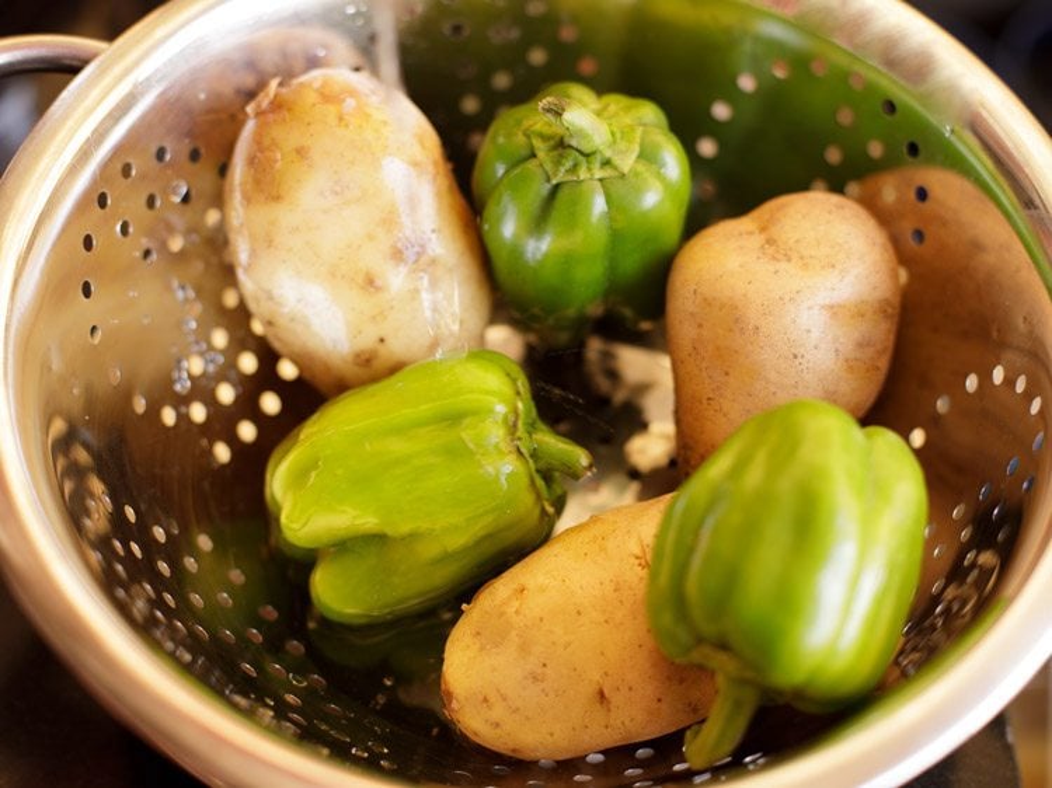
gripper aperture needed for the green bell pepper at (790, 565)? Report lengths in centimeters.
6.7

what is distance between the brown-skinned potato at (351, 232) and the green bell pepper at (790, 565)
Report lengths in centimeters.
19.5

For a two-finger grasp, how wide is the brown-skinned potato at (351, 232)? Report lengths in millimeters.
75

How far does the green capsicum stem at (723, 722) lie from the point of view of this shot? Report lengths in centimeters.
47.7

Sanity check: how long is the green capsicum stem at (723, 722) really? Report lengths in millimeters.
27

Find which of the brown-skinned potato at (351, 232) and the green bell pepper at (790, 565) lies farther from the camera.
brown-skinned potato

